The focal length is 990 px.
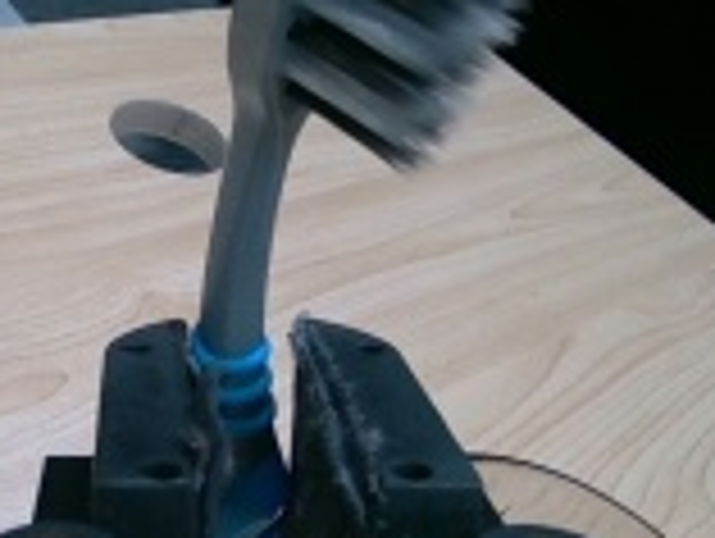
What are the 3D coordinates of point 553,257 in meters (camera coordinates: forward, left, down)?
(0.446, -0.079, -0.004)

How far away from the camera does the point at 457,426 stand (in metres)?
0.338

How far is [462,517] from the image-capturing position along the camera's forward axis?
7.9cm

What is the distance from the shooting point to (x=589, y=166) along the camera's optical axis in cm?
52.4

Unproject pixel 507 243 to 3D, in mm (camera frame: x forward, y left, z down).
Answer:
(439, -60, -10)

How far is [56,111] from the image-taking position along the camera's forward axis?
37.9 cm

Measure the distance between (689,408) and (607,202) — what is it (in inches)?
5.17

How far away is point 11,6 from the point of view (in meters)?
1.600

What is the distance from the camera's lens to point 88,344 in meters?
0.295

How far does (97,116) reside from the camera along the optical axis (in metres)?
0.388

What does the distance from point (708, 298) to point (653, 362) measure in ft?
0.229

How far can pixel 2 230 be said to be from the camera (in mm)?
316

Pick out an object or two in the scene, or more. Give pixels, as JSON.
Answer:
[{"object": "toothbrush", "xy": [252, 234]}]
